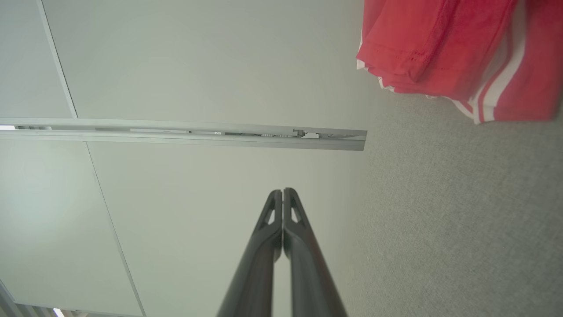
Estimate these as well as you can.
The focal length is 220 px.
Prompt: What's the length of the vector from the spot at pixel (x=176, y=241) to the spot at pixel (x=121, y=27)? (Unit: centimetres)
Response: 80.1

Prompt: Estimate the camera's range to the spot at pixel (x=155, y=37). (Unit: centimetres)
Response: 65.4

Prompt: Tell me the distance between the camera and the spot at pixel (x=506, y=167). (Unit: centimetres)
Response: 13.9

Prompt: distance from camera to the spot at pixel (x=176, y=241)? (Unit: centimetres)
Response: 93.2

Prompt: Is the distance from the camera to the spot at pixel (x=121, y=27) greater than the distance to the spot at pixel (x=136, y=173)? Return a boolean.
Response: false

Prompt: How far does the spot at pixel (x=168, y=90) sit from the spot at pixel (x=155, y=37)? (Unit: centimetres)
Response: 15.4

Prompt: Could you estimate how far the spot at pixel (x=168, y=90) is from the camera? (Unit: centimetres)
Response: 71.4

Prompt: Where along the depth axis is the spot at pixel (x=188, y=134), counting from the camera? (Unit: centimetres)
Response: 76.9

